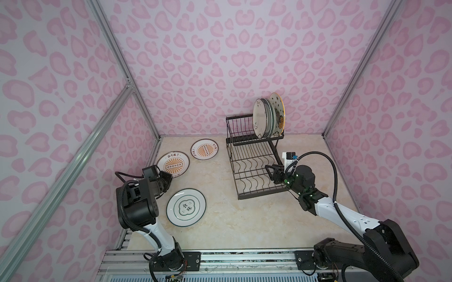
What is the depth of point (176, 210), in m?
0.892
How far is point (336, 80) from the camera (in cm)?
96.6
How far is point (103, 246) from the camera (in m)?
0.765
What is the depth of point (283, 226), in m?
0.847
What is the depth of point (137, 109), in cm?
104.2
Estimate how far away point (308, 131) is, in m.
1.258
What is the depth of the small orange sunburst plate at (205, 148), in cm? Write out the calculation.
Edge pixels: (191, 148), (219, 148)
Physical size ≈ 18.0 cm
Size in pixels = 219 - 191 = 28 px
Focal length ≈ 180 px
Depth = focal length × physical size / size in pixels = 180 × 18.0 / 28 = 115.7 cm
